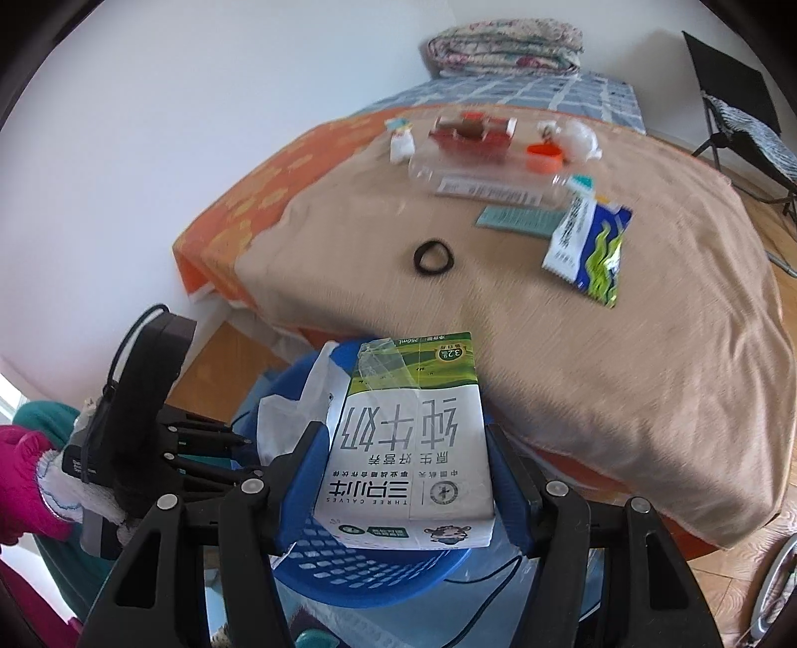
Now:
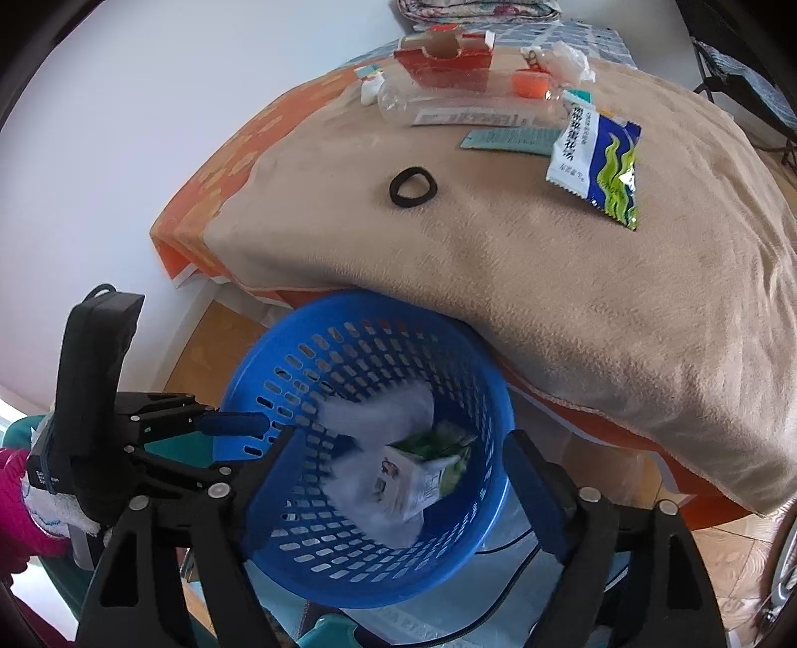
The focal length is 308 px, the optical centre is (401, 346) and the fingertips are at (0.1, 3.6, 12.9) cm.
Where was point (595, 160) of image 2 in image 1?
[587, 246]
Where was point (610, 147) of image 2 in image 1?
[601, 234]
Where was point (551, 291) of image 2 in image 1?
[536, 358]
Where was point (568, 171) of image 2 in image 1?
[562, 258]
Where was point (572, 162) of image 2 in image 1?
[566, 249]
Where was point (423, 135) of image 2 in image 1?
[444, 206]
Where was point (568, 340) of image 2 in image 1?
[546, 397]
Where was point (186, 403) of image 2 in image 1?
[221, 431]
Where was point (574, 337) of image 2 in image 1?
[550, 395]
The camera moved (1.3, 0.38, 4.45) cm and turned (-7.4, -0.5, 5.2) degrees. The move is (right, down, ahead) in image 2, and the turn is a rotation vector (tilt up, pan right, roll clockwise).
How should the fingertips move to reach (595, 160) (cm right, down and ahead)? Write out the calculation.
Same point in image 1: (587, 246)
Lens distortion: too large to triangulate
Depth by eye ≈ 13.7 cm
Right of the camera ≈ 12.1 cm
Down from the camera ≈ -11.6 cm
From the fingertips = (right, down, depth) - fingertips = (12.1, -11.6, 13.7) - (0.1, 3.6, 12.9) = (12.0, -15.2, 0.8) cm
If I closed now, would that point be between the fingertips? no
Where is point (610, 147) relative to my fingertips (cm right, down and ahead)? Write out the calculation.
Same point in image 1: (601, 234)
Lens distortion: too large to triangulate
Depth by eye ≈ 13.1 cm
Right of the camera ≈ 13.4 cm
Down from the camera ≈ -12.7 cm
From the fingertips = (right, down, depth) - fingertips = (13.4, -12.7, 13.1) - (0.1, 3.6, 12.9) = (13.3, -16.3, 0.2) cm
If I closed now, would that point be between the fingertips? no
